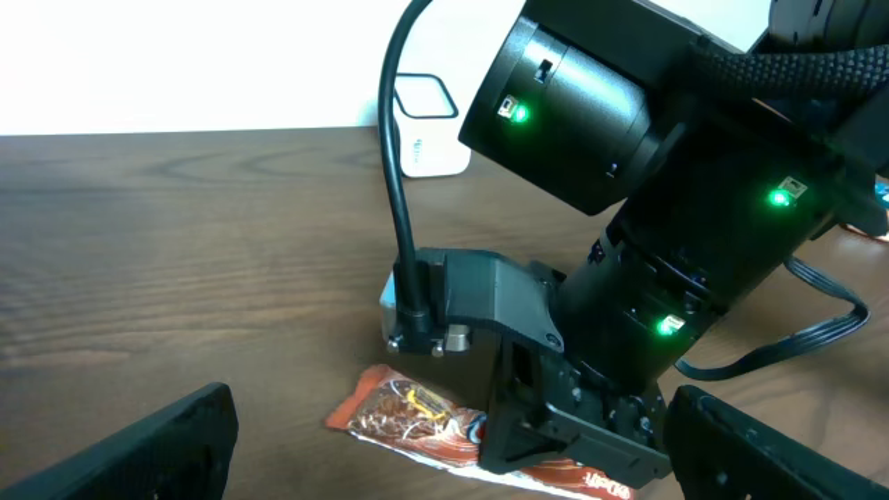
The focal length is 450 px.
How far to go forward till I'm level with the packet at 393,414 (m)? 0.126 m
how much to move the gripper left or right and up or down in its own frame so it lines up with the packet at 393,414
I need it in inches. 1.3 in to the left; 5.2 in down
